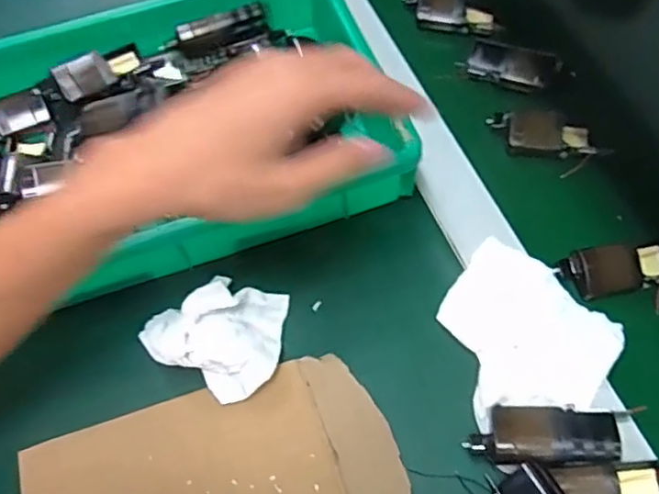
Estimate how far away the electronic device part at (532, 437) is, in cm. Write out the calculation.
Opposite edges: (462, 442), (621, 441)
Actual size ~ 10.0 cm
Size in the image = sqrt((621 - 462)**2 + (442 - 441)**2) = 159 px
Focal length ~ 610 px
Distance = focal length * actual size / size in the image = 610 * 10.0 / 159 = 38.4 cm
